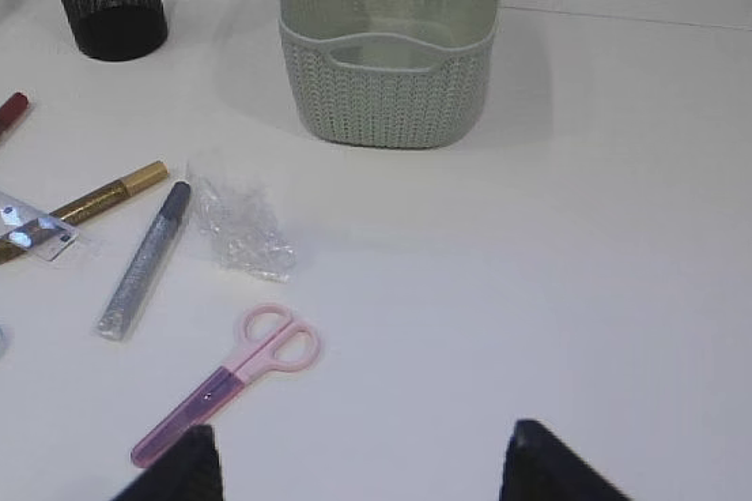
Q1. Tell me how much farther the gripper must advance to line up with the pink scissors @ <227, 381>. Use centimetres. Answer in JSON.
A1. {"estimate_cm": 22.5}

Q2. Please say if the pink scissors @ <227, 381> is on the left or right of the tool. Answer in JSON.
A2. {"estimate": "left"}

